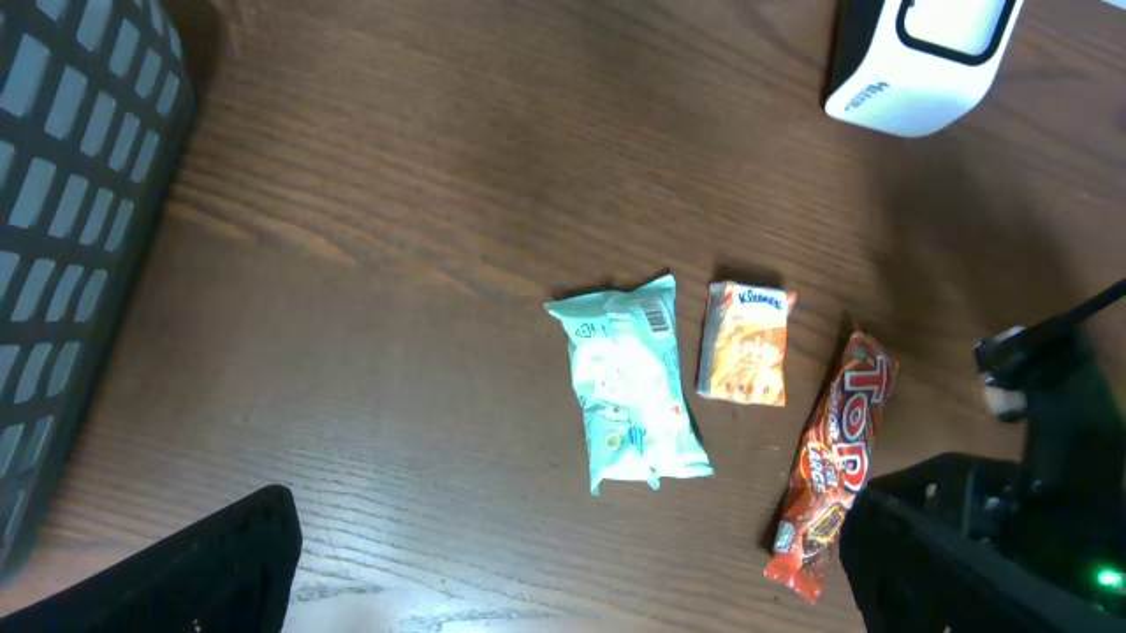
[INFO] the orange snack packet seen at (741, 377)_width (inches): 1.9
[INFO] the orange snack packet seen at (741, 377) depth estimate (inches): 13.7
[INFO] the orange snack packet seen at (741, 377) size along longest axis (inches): 2.8
